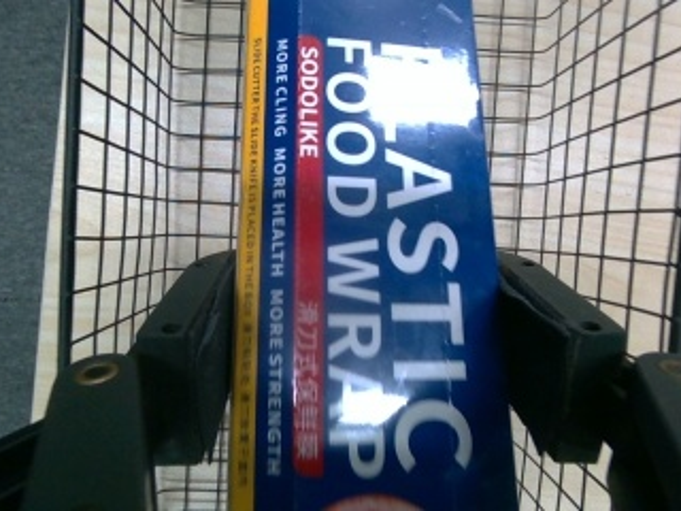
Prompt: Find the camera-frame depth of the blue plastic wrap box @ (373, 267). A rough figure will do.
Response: 0.07 metres.

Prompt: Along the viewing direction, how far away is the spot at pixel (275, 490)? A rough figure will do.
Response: 0.06 metres.

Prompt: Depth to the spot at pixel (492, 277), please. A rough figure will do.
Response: 0.08 metres.

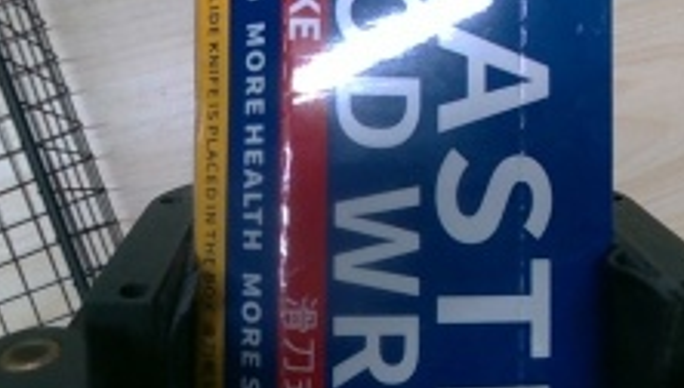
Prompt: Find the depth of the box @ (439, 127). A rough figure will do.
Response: 0.08 metres.

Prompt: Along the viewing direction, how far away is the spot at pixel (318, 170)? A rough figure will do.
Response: 0.08 metres.

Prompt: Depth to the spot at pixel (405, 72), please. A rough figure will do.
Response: 0.08 metres.

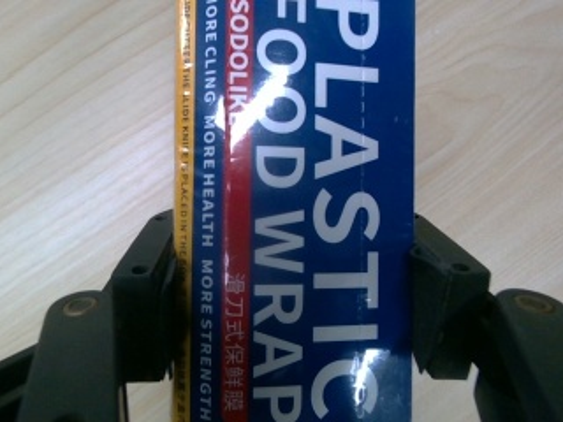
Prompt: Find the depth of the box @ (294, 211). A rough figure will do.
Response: 0.08 metres.

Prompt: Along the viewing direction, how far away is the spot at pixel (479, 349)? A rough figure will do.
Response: 0.08 metres.

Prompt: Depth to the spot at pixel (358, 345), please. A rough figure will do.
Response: 0.08 metres.

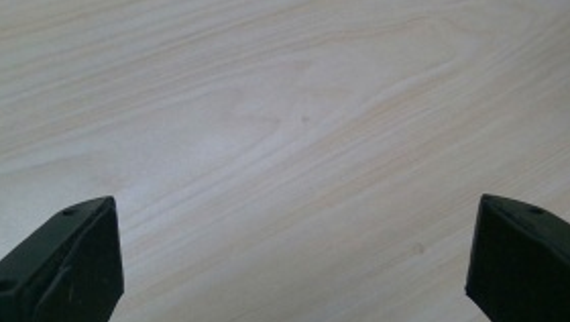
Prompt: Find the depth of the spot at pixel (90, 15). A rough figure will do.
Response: 0.20 metres.

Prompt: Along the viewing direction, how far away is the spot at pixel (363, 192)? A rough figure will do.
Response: 0.22 metres.

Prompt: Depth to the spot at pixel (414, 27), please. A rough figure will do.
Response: 0.25 metres.

